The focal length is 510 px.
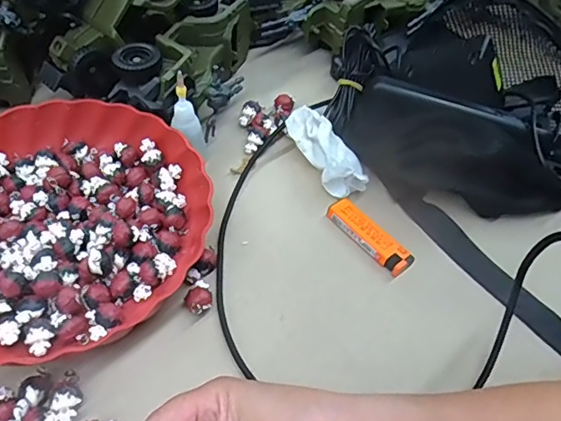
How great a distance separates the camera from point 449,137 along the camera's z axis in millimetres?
433

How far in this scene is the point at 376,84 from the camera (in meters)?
0.456

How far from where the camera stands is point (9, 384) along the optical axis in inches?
13.89

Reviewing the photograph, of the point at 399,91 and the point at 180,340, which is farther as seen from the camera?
the point at 399,91

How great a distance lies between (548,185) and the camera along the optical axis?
0.446 metres

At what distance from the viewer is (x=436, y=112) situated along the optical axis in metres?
0.431

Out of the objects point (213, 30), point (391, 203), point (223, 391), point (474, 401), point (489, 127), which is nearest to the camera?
point (223, 391)

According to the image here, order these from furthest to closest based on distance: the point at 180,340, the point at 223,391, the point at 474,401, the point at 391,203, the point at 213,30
the point at 213,30, the point at 391,203, the point at 180,340, the point at 474,401, the point at 223,391

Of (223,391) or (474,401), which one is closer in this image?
(223,391)

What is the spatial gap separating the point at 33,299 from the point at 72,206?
0.295 ft

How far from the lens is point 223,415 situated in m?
0.277

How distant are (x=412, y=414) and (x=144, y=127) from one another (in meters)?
0.327

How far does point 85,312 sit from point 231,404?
0.514 ft

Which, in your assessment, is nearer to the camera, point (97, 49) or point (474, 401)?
point (474, 401)

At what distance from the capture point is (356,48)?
50.7cm

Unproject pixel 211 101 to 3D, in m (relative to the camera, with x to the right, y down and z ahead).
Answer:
(-0.066, -0.104, 0.486)

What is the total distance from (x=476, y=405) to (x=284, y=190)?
0.242 meters

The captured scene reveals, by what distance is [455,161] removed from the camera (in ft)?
1.451

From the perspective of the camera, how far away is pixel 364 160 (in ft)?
1.581

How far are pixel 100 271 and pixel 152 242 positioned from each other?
0.050m

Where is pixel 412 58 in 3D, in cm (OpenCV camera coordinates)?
(12.2, -14.0, 48.0)

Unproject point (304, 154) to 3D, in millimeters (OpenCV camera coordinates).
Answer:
(23, -53, 493)

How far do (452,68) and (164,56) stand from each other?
0.261 metres
